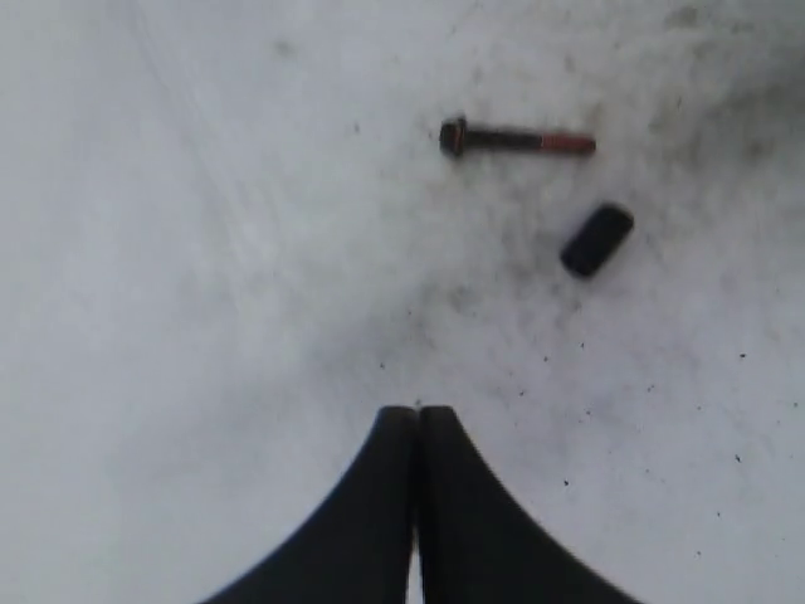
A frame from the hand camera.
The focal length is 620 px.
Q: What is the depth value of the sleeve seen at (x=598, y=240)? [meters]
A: 0.280 meters.
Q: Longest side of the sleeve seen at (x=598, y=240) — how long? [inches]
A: 1.5 inches.
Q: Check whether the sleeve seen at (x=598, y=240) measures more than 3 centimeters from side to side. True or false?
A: False.
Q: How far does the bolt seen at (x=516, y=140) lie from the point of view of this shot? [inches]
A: 11.6 inches.
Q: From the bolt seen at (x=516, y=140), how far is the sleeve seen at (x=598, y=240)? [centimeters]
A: 6.1 centimeters.
